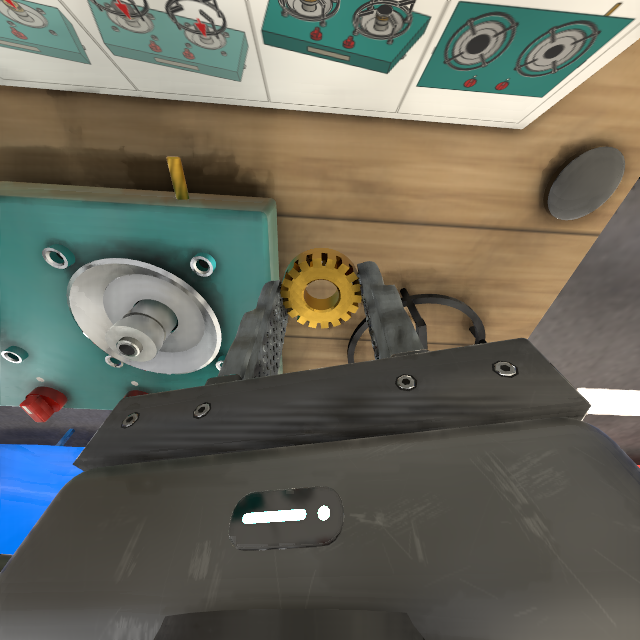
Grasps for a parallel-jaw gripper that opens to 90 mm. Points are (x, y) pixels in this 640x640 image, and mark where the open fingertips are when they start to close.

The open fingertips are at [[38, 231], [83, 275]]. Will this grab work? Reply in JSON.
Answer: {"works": false, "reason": "blocked"}

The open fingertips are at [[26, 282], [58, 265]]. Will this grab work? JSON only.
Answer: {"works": false, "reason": "finger_hits_object"}

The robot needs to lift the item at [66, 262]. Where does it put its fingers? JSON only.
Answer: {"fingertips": [[45, 264], [77, 245]]}

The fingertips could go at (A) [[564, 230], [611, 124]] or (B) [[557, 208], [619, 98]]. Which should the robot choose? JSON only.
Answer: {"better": "A", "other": "finger_hits_object"}

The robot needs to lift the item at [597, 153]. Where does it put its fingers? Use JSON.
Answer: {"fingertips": [[546, 228], [612, 130]]}

